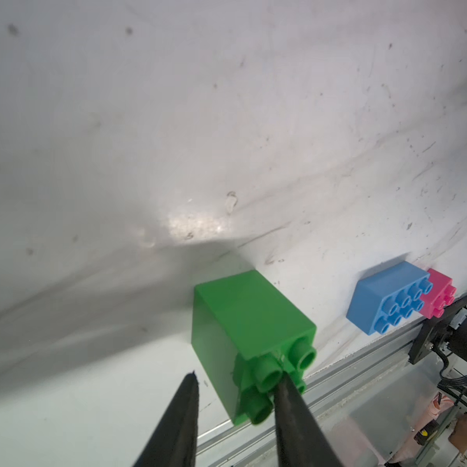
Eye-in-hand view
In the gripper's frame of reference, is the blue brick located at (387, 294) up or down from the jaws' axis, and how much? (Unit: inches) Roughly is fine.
Down by 1 in

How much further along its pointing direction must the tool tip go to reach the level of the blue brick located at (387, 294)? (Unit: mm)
78 mm

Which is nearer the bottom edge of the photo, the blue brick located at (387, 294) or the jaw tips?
The jaw tips

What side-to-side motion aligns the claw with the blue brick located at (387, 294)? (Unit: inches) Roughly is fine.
Right by 4 in

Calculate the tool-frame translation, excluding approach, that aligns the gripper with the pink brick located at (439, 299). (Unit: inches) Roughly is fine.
Right by 8 in and down by 3 in

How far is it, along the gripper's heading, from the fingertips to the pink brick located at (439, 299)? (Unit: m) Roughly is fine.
0.13 m

